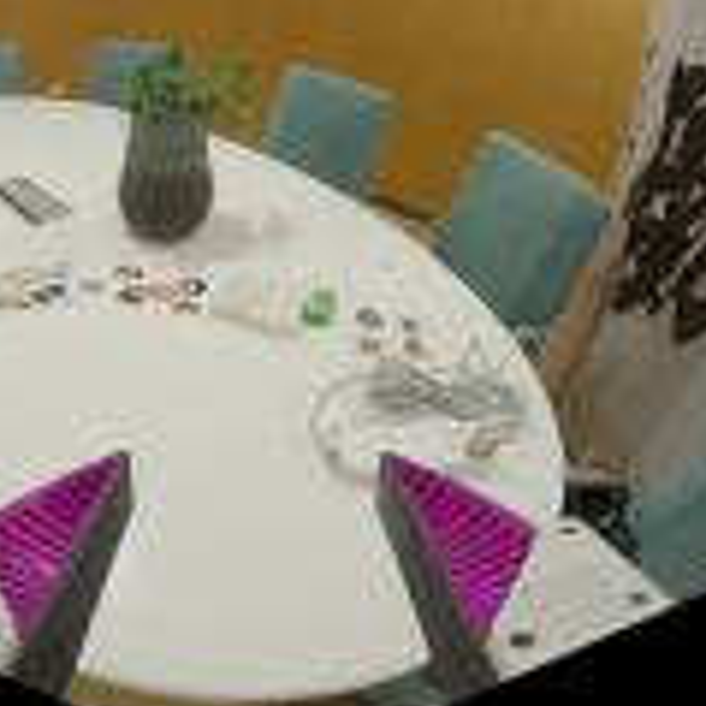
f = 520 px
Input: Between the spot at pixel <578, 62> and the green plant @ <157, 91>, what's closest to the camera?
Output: green plant @ <157, 91>
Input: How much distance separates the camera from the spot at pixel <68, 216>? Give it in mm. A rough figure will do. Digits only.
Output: 1011
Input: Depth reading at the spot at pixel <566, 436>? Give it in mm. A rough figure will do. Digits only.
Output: 1734
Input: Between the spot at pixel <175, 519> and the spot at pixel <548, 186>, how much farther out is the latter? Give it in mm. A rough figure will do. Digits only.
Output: 729
